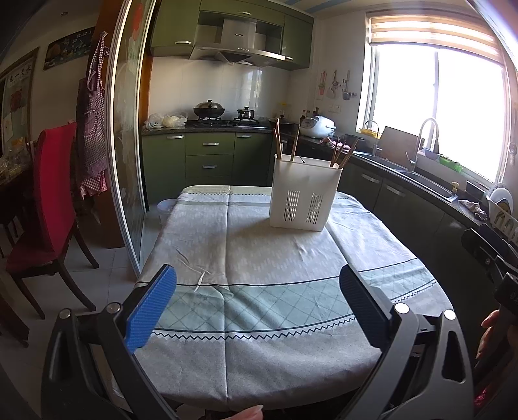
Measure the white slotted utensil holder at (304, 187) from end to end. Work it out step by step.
True span ≈ 16.6 cm
Opposite edges: (301, 229), (309, 158)
Apparent span = √((309 - 301)² + (229 - 158)²) = 71 px
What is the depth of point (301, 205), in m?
0.429
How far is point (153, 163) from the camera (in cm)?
159.1
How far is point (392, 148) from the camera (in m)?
1.251
